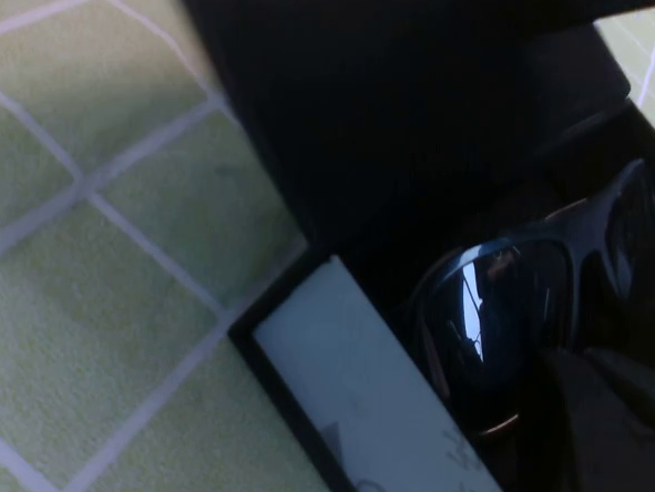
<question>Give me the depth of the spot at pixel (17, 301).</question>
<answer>116 millimetres</answer>
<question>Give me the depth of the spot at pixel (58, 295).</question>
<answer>120 millimetres</answer>
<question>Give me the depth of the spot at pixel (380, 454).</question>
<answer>124 millimetres</answer>
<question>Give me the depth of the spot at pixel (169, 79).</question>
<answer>163 millimetres</answer>
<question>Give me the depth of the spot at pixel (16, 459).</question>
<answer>103 millimetres</answer>
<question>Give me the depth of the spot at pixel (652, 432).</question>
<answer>85 millimetres</answer>
